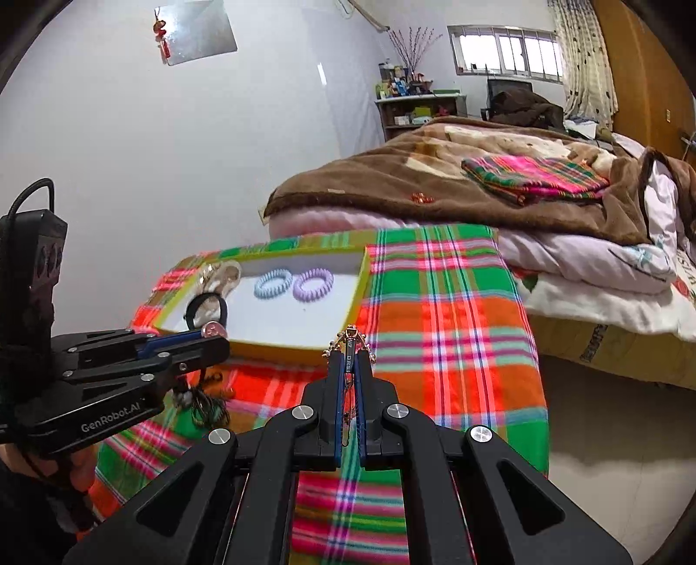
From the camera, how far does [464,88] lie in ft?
5.64

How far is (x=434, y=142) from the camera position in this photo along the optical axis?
78.6cm

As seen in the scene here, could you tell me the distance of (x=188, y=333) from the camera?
0.533 ft

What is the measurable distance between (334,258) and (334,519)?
285 millimetres

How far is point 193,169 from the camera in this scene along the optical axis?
92.1 cm

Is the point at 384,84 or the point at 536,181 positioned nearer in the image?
the point at 536,181

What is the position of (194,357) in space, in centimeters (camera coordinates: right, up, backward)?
(-9.0, -3.9, -13.8)

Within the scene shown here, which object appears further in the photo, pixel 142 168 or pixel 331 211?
pixel 142 168

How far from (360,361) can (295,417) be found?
0.04 m

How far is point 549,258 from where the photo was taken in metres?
0.37

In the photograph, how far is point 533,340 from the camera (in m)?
0.22

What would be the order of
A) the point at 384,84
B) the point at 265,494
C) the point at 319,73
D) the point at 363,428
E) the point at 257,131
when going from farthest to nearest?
the point at 384,84 → the point at 319,73 → the point at 257,131 → the point at 363,428 → the point at 265,494

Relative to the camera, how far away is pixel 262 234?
132.2cm

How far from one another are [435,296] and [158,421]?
0.34 metres

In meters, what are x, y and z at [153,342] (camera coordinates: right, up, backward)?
(-0.126, -0.033, -0.141)

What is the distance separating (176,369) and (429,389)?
0.18 meters

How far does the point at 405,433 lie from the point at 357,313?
0.20m

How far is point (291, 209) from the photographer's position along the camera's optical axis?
0.59 metres

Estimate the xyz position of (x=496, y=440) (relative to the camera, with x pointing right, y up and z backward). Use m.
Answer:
(0.044, -0.043, -0.060)

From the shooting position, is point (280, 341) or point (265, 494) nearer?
point (265, 494)

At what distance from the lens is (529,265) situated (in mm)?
400

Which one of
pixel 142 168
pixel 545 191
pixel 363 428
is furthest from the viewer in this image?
pixel 142 168

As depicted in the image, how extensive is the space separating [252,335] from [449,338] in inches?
8.31
